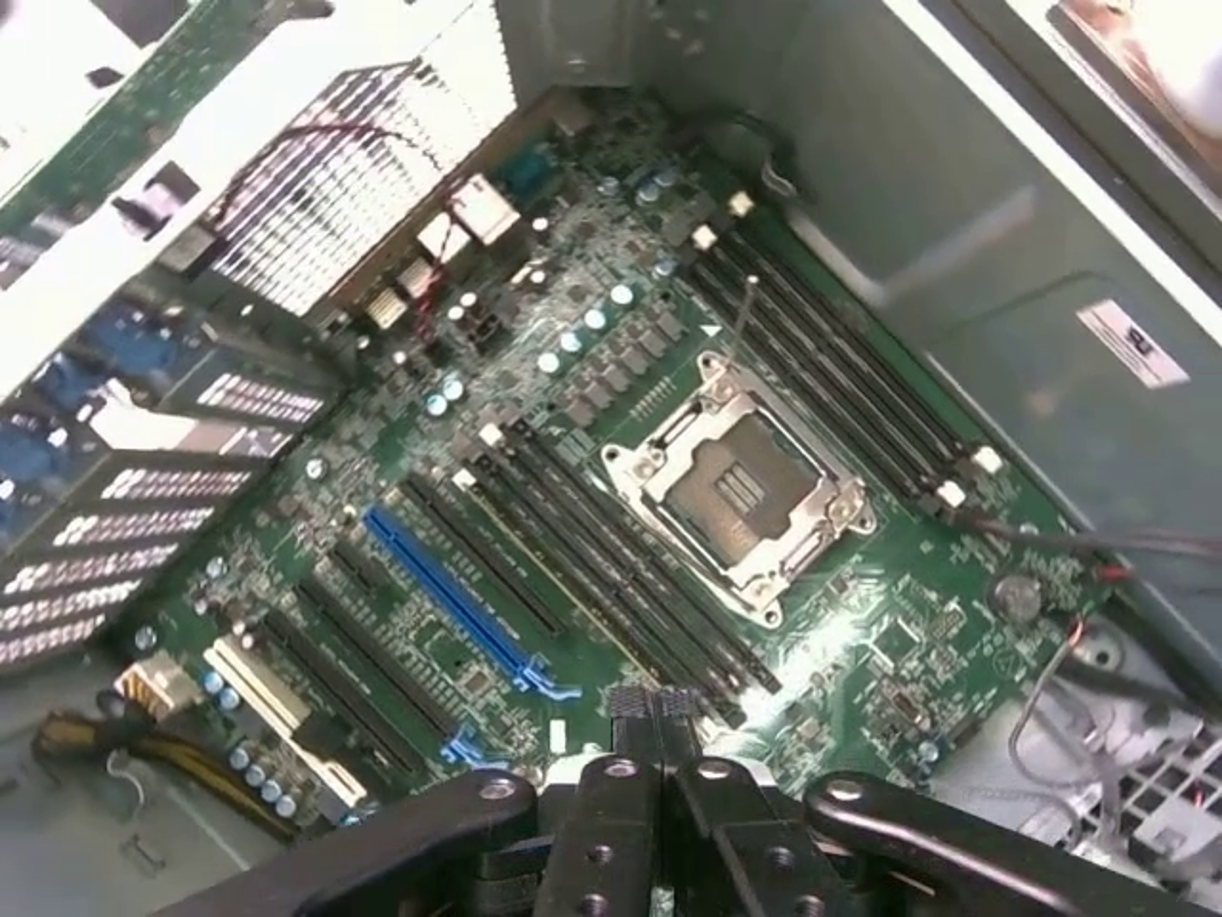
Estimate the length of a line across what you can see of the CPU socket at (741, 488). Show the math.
True span ≈ 8.3 cm
Edge pixels: (670, 417), (813, 560)
Span in pixels = √((813 - 670)² + (560 - 417)²) = 202 px
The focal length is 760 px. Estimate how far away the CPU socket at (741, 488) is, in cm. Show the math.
Distance = focal length · true span / span in pixels = 760 · 8.3 / 202 = 31.2 cm
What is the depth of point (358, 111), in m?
0.200
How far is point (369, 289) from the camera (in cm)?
29.4
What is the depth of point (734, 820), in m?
0.090
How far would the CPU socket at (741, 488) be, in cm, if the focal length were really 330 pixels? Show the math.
Distance = focal length · true span / span in pixels = 330 · 8.3 / 202 = 13.6 cm
